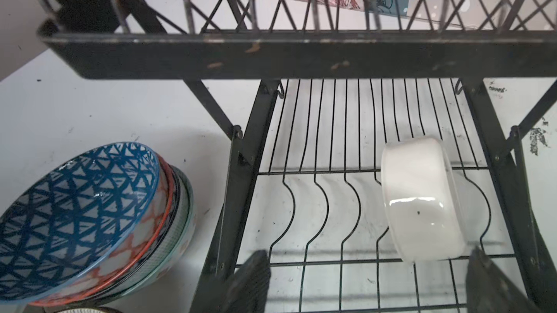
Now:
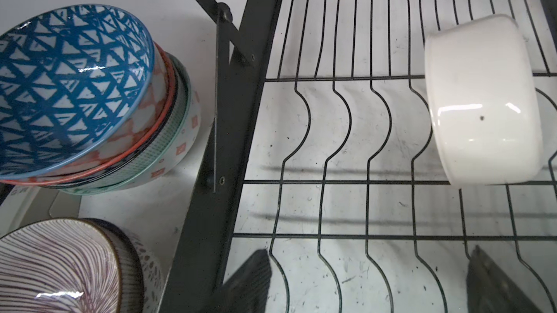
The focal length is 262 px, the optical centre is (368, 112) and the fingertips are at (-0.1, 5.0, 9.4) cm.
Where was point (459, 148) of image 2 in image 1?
[406, 234]
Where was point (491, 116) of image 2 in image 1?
[424, 211]
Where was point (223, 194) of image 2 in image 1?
[221, 278]
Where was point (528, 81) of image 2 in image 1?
[446, 186]
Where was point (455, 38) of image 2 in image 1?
[401, 152]
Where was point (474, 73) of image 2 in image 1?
[412, 179]
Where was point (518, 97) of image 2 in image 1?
[441, 197]
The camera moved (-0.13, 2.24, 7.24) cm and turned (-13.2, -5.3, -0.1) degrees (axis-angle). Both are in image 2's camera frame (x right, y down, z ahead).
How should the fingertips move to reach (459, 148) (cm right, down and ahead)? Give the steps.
Same point in image 1: (406, 234)
Lens distortion: small
With the camera's turn undone = (406, 234) rotated by (13.2, 5.3, 0.1) degrees = (427, 168)
Parallax in x = 427 − 459 = -32 px
Pixels from centre = 427 − 368 = 59 px
Depth = (focal length × move right − pixels from centre × move ahead) / parallax = (262 × (-0.13) − 59 × 7.24) / (-32) = (-34.06 − 427.16) / (-32) = -461.22 / (-32) = 14.4 cm
Right of the camera = (x − centre x) × depth / focal length = (459 − 368) × 14.4 / 262 = 5.0 cm
Down from the camera = (y − centre y) × depth / focal length = (148 − 112) × 14.4 / 262 = 2.0 cm
Offset = (right, down, depth) − fingertips = (5.0, 2.0, 14.4) − (-0.1, 5.0, 9.4) = (5.1, -3.0, 5.0) cm
Would the fingertips close on that exact spot? no
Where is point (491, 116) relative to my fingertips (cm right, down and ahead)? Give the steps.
Same point in image 1: (424, 211)
Lens distortion: small
With the camera's turn undone = (424, 211) rotated by (13.2, 5.3, 0.1) degrees = (446, 148)
Parallax in x = 446 − 491 = -45 px
Pixels from centre = 446 − 368 = 78 px
Depth = (focal length × move right − pixels from centre × move ahead) / parallax = (262 × (-0.13) − 78 × 7.24) / (-45) = (-34.06 − 564.72) / (-45) = -598.78 / (-45) = 13.3 cm
Right of the camera = (x − centre x) × depth / focal length = (491 − 368) × 13.3 / 262 = 6.2 cm
Down from the camera = (y − centre y) × depth / focal length = (116 − 112) × 13.3 / 262 = 0.2 cm
Offset = (right, down, depth) − fingertips = (6.2, 0.2, 13.3) − (-0.1, 5.0, 9.4) = (6.3, -4.8, 3.9) cm
Would the fingertips close on that exact spot? no
